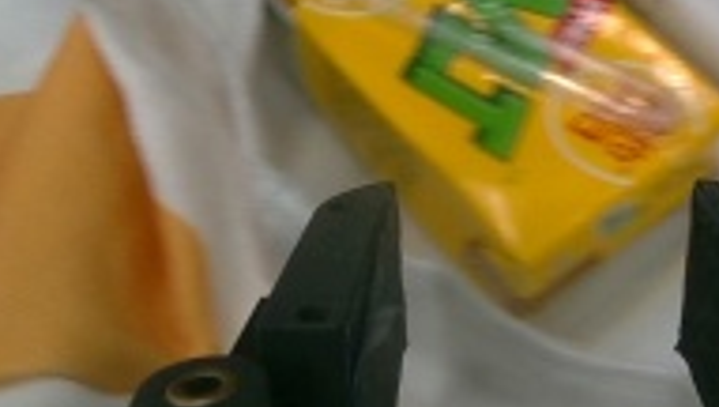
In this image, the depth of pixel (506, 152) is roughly 7in.
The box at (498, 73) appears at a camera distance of 7in.
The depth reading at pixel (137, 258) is 7in.
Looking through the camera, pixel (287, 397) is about 3in away.
